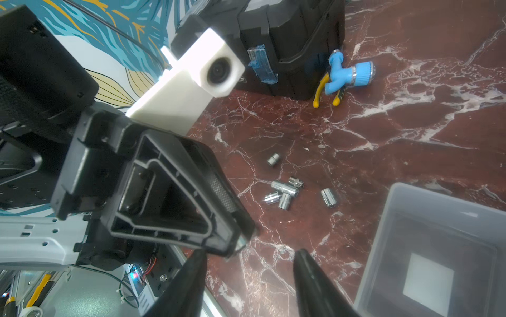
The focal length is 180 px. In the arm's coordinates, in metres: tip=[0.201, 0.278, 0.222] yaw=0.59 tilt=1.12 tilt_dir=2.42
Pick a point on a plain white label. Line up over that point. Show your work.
Plain white label: at (429, 278)
Going straight down, the gripper lands at: (319, 275)
Error right in the image ~ 0.120 m
Error up in the image ~ -0.002 m
Image right, in the arm's axes = (cos(yaw), sin(yaw)) = (cos(0.59), sin(0.59)) = (0.831, 0.556)
Image up, in the arm's axes = (-sin(yaw), cos(yaw)) = (-0.556, 0.831)
Move = error right * image right + error up * image up = 0.120 * (0.831, 0.556) + (-0.002) * (-0.556, 0.831) = (0.101, 0.065) m
Goal = tip + move = (0.201, 0.278) + (0.101, 0.065) = (0.302, 0.343) m
Length of the move = sqrt(0.101**2 + 0.065**2) = 0.120 m
Lined up before moving (within 0.02 m)? 0.120 >= 0.02, so no
